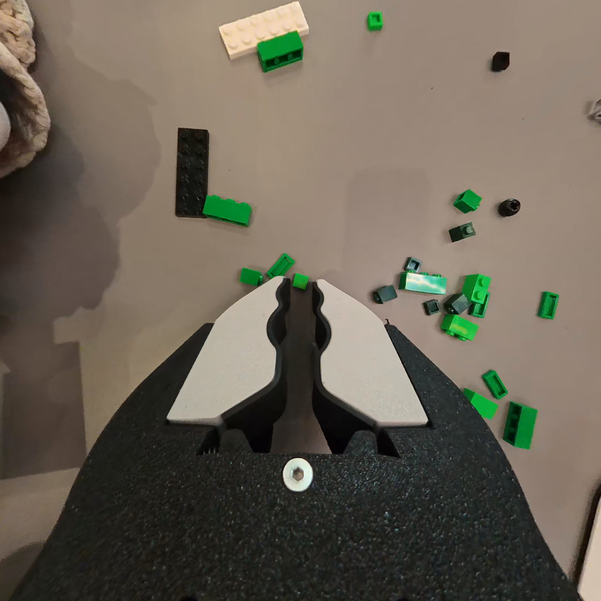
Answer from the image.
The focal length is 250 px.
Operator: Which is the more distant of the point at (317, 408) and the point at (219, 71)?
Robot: point at (219, 71)
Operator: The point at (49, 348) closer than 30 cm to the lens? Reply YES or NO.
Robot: YES.
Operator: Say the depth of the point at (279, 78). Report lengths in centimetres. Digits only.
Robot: 14.6
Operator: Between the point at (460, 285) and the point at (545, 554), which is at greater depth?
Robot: point at (460, 285)
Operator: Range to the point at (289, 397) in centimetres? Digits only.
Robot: 14.6
